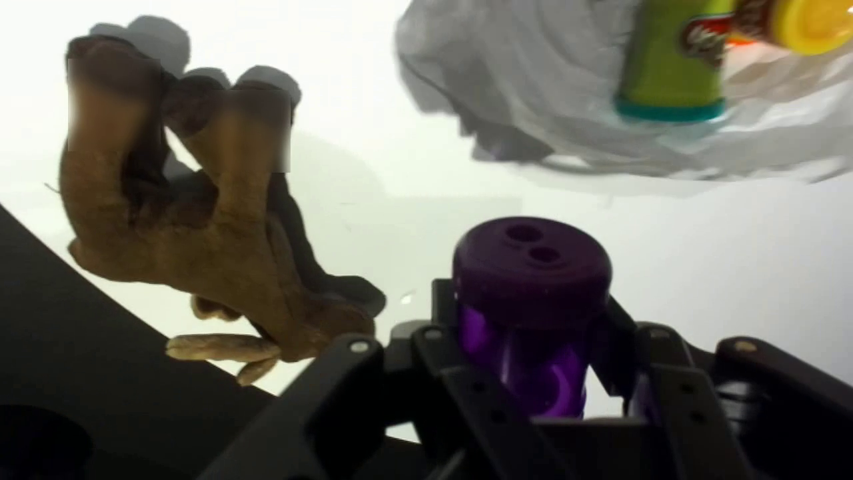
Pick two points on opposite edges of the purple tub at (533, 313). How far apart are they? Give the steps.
Physical size: about 4.2 cm
Opposite edges: (457, 303), (601, 328)
Size in the image = sqrt((601 - 457)^2 + (328 - 303)^2) = 146 px
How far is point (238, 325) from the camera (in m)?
0.36
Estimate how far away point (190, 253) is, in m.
0.25
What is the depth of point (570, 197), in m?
0.32
